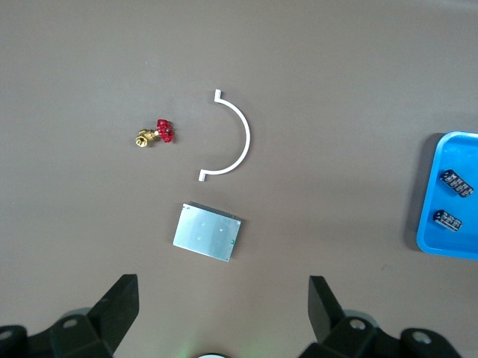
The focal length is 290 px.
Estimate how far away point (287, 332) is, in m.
0.692
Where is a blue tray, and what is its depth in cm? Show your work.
Position in the image: (457, 149)
Endpoints: (447, 134), (447, 255)
Span in pixels = 255 - 134 = 121 px
True span ~ 25.6 cm
Distance = focal length * true span / span in pixels = 290 * 25.6 / 121 = 61.4 cm
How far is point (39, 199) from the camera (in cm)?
68.1
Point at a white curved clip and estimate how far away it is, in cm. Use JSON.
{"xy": [203, 173], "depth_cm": 62.8}
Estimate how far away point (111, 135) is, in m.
0.650
